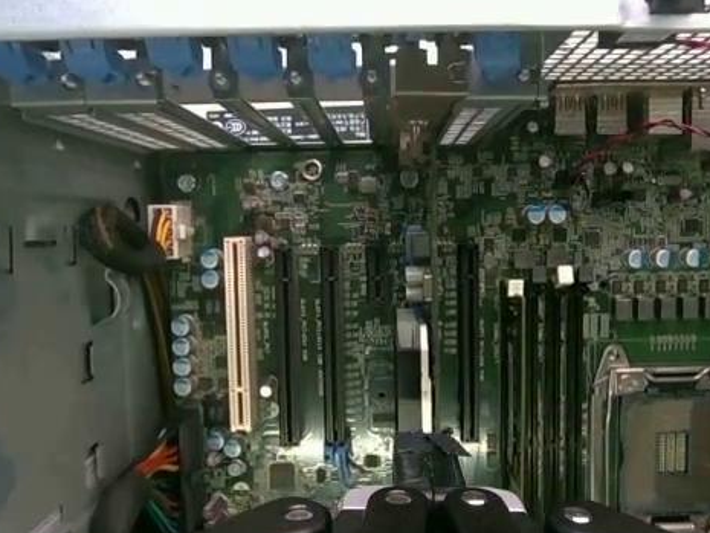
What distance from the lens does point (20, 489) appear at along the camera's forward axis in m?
0.183

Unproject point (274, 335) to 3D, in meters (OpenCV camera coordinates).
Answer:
(-0.036, 0.031, 0.276)

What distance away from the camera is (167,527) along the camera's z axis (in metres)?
0.255

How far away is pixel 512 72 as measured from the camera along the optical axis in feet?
0.503

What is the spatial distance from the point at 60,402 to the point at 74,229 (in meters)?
0.059

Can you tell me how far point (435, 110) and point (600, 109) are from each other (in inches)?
4.23

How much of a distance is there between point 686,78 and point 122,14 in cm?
20.5

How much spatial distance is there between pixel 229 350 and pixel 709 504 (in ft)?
0.761

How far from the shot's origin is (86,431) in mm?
221

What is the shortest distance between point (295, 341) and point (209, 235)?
0.061 meters

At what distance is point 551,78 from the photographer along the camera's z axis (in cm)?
22.7

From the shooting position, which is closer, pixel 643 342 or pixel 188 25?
pixel 188 25

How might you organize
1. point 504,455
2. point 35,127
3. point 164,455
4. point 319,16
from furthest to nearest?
point 504,455 → point 164,455 → point 35,127 → point 319,16

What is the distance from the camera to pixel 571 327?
0.267 meters

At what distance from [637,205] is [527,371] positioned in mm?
91

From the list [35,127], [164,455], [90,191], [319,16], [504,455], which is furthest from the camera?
[504,455]

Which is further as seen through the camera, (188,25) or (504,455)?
(504,455)

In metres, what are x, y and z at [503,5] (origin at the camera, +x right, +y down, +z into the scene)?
(0.030, -0.052, 0.118)

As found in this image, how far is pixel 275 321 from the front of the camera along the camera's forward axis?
275 millimetres

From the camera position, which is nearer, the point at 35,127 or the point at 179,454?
the point at 35,127

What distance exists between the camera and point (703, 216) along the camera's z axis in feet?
0.861

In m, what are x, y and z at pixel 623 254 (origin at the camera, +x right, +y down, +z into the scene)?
(0.122, -0.006, 0.265)

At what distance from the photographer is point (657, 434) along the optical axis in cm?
26.8
